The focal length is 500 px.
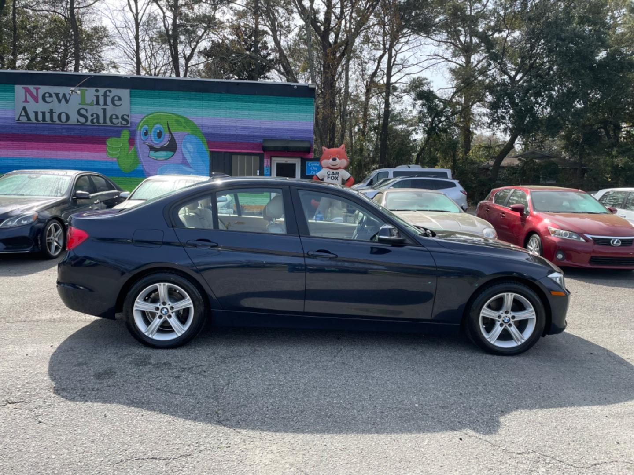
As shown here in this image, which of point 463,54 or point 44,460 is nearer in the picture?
point 44,460

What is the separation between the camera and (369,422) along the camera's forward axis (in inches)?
127

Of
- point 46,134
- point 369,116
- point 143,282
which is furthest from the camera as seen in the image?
point 369,116

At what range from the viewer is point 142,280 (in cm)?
426

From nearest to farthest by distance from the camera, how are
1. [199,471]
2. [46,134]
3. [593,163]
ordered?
[199,471] < [46,134] < [593,163]

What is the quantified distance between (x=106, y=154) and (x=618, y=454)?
1875cm

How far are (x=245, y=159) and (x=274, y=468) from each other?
16.6m

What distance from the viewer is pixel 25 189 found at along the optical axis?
8.95 meters

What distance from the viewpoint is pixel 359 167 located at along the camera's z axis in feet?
108

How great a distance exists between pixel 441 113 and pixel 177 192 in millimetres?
26939

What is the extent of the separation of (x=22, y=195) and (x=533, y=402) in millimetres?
8662

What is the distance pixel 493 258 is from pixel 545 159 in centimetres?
2993

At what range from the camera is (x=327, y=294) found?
14.1 ft

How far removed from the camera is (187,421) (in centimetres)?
318

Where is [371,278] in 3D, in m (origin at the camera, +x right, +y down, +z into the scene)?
(0.47, 0.35, 4.30)

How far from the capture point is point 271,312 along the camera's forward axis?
171 inches

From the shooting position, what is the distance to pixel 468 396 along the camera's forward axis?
366 cm

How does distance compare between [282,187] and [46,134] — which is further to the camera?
[46,134]

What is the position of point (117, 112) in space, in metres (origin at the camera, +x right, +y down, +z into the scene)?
(-7.25, -4.54, 18.17)

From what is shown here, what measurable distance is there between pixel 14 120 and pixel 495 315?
62.8 feet

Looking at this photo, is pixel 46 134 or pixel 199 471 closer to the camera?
pixel 199 471

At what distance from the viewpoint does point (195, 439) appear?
2.97m

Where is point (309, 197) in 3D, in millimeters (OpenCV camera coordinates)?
(-69, -357, 4477)
